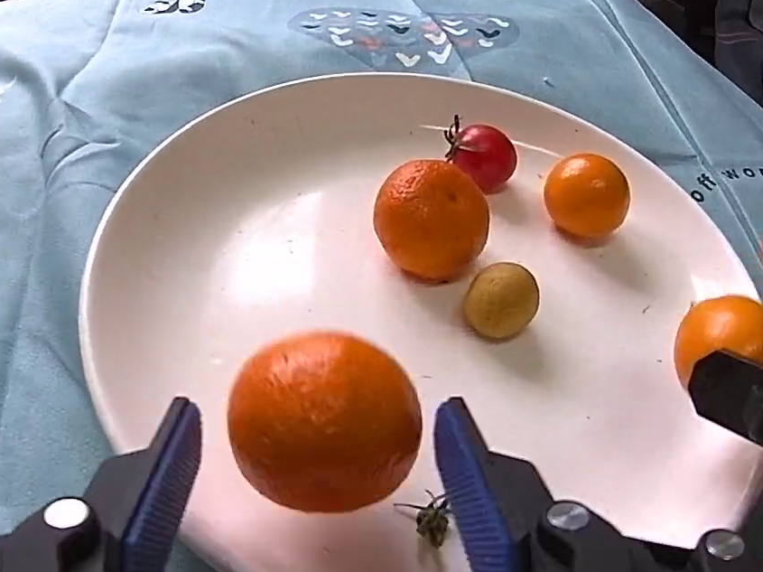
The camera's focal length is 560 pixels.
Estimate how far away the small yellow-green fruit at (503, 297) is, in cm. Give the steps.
Actual size ≈ 2.9 cm
Edge pixels: (485, 339), (518, 264)
Size in pixels = √((518 - 485)² + (339 - 264)²) = 82 px
Distance = focal length × actual size / size in pixels = 560 × 2.9 / 82 = 19.8 cm
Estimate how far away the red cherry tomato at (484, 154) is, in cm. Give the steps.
Actual size ≈ 3.6 cm
Edge pixels: (451, 126), (510, 176)
Size in pixels = √((510 - 451)² + (176 - 126)²) = 77 px
Distance = focal length × actual size / size in pixels = 560 × 3.6 / 77 = 26.2 cm
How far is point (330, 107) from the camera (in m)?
0.26
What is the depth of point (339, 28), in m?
0.35
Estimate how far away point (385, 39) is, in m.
0.34
